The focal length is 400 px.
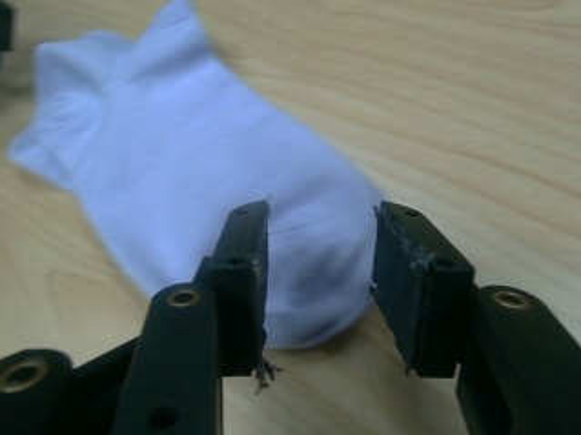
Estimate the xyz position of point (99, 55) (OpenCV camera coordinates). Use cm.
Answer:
(-8.9, -7.5, 18.2)

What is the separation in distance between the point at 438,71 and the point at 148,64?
12.5 centimetres

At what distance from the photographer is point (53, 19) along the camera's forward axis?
0.244 meters

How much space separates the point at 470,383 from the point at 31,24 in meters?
0.303

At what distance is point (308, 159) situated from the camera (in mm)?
136

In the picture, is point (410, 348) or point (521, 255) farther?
point (521, 255)

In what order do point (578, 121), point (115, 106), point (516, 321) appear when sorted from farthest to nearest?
point (115, 106) > point (578, 121) > point (516, 321)

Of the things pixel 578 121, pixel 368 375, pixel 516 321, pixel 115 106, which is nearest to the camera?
pixel 516 321

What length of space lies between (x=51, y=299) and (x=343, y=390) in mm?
108

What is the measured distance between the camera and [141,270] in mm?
127

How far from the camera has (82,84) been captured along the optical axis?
0.181 meters

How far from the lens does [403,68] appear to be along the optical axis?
0.174 metres

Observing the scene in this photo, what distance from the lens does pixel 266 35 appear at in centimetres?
20.1

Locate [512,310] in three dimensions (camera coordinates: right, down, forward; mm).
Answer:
(37, 16, 66)

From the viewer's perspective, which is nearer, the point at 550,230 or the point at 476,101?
the point at 550,230

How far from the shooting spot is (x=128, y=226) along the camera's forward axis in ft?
0.478

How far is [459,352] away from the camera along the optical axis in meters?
0.074

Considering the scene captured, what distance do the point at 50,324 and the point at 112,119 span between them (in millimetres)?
87

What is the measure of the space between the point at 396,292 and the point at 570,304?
67 millimetres

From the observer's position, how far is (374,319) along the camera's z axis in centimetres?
10.8

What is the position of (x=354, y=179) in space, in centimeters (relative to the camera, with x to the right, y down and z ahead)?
(2.0, -1.2, 12.5)

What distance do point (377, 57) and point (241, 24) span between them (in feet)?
0.255

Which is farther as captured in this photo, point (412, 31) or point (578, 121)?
point (412, 31)
